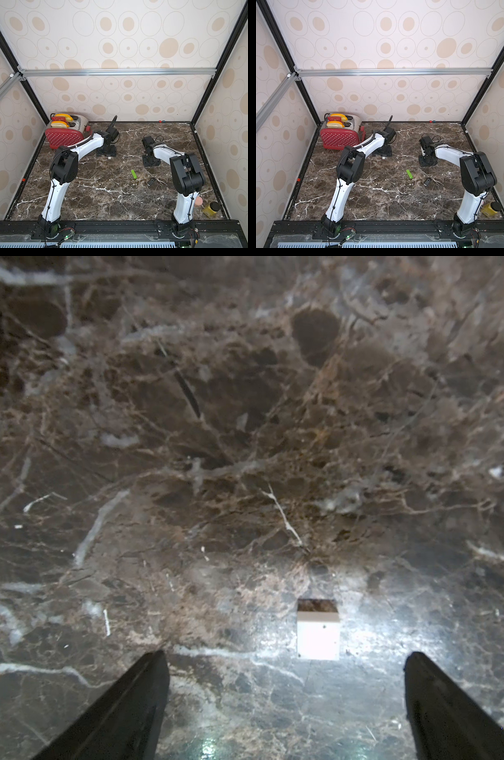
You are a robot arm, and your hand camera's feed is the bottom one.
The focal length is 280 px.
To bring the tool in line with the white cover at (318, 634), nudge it right.
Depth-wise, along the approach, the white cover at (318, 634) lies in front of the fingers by 1.8 centimeters.
